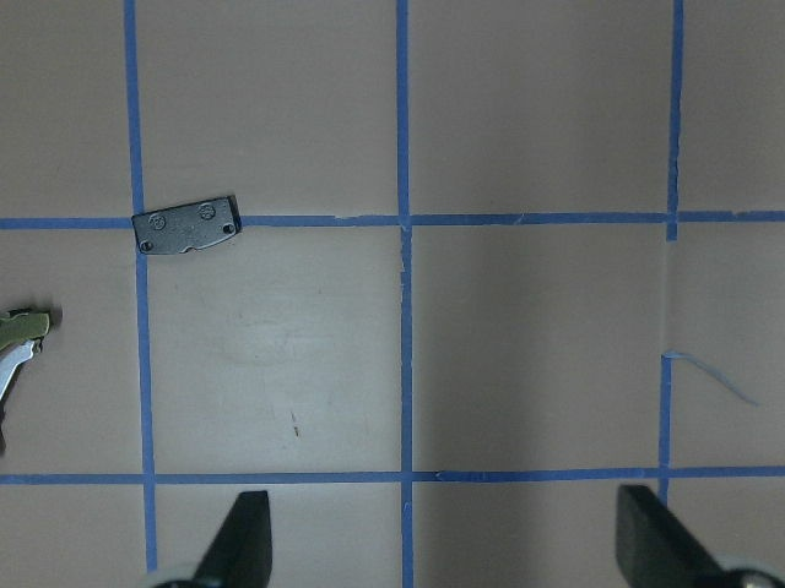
Can you tell whether the pad plate is broader than 0.08 metres?

no

How far away does the pad plate sit from the point where this was shot in m? Tell me briefly.

The depth at the pad plate is 0.505 metres.

I'd like the real length of the pad plate, please. Report lengths in m. Use a full sentence.

From one end to the other, the pad plate is roughly 0.093 metres.

